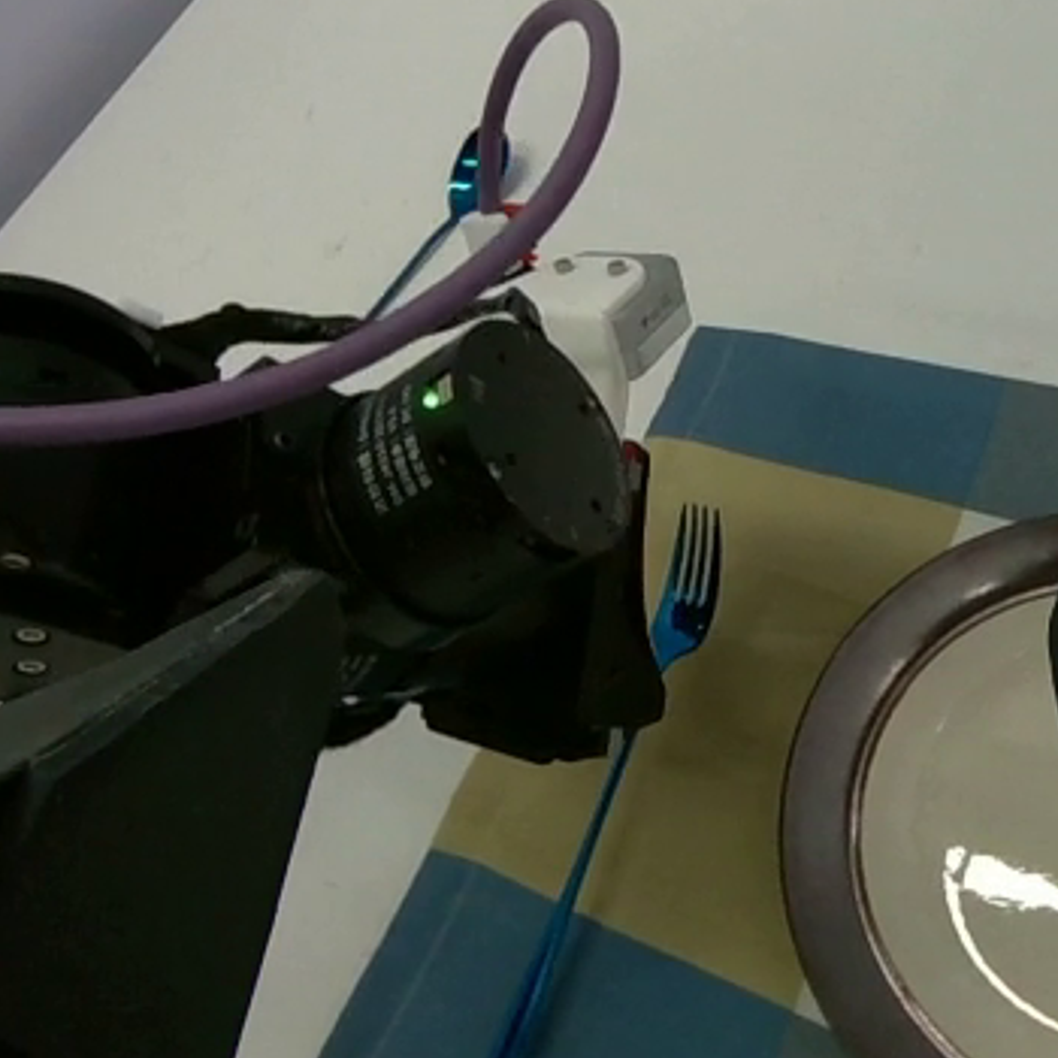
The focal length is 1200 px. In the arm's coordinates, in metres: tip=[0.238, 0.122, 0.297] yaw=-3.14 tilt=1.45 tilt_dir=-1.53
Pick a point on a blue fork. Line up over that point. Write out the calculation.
Blue fork: at (687, 603)
Going straight down, the gripper lands at: (954, 967)
Gap right in the picture ≈ -0.086 m
Gap up in the picture ≈ 0.132 m
Picture right, in the arm's axes = (cos(yaw), sin(yaw)) = (cos(-3.14), sin(-3.14)) = (-1.000, -0.002)
Picture up, in the arm's axes = (-sin(yaw), cos(yaw)) = (0.002, -1.000)
Move = gap right × picture right + gap up × picture up = -0.086 × (-1.000, -0.002) + 0.132 × (0.002, -1.000) = (0.086, -0.132) m
Goal = tip + move = (0.238, 0.122) + (0.086, -0.132) = (0.324, -0.010) m
Length of the move = √(0.086² + (-0.132)²) = 0.158 m
Lined up to begin with (within 0.02 m)? 0.158 ≥ 0.02, so no
